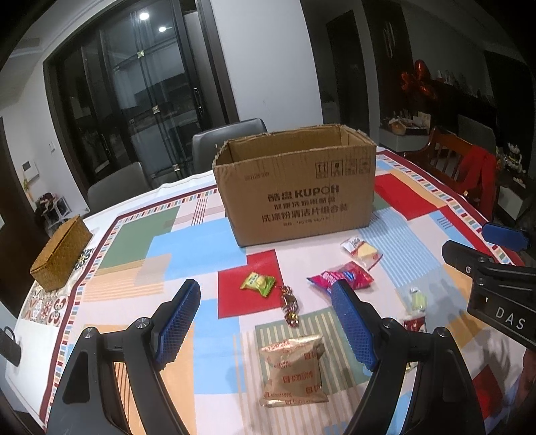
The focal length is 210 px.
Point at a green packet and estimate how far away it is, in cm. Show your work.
Location: (257, 282)
Edges: (245, 278), (272, 288)
Size in the image = √((272 - 245)² + (288 - 278)²) = 29 px
Real size ≈ 4.0 cm
Distance = focal length × real size / size in the image = 210 × 4.0 / 29 = 29.0 cm
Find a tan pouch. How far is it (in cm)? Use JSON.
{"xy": [294, 371], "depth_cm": 15.4}
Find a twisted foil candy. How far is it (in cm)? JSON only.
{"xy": [291, 305], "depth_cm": 23.2}
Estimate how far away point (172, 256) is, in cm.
37.0
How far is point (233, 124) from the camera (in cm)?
90.3
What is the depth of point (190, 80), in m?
1.095
